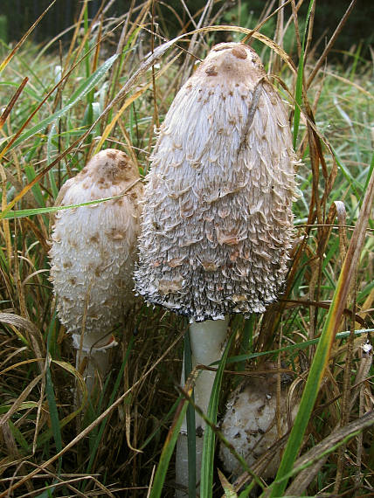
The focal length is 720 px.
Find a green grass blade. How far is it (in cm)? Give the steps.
Position in the image: (190, 424)
Edge pixels: (188, 328), (193, 497)
Apparent size = √((193 - 188)² + (497 - 328)²) = 169 px
Actual size ≈ 7.0 cm
Distance = focal length × actual size / apparent size = 720 × 7.0 / 169 = 29.8 cm
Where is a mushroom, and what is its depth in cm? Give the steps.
Position in the image: (218, 204)
Edge pixels: (180, 483), (236, 43)
Apparent size = √((236 - 180)² + (483 - 43)²) = 444 px
Actual size ≈ 18.0 cm
Distance = focal length × actual size / apparent size = 720 × 18.0 / 444 = 29.2 cm
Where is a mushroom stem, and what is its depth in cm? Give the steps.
Position in the image: (204, 385)
Edge pixels: (181, 497), (212, 321)
Apparent size = √((212 - 181)² + (497 - 321)²) = 179 px
Actual size ≈ 8.6 cm
Distance = focal length × actual size / apparent size = 720 × 8.6 / 179 = 34.6 cm
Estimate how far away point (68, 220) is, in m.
0.33
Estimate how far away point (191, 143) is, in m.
0.29
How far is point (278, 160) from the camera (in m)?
0.29
